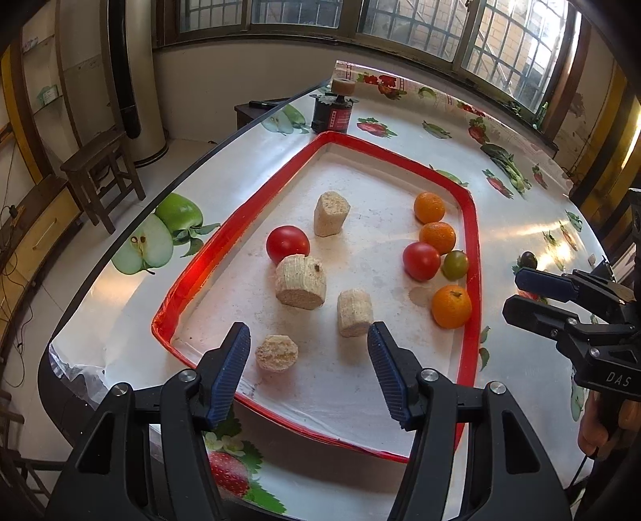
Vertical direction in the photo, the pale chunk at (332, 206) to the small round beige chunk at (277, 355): down.
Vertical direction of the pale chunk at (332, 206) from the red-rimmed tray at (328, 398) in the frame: up
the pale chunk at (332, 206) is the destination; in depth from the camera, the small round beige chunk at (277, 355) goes farther
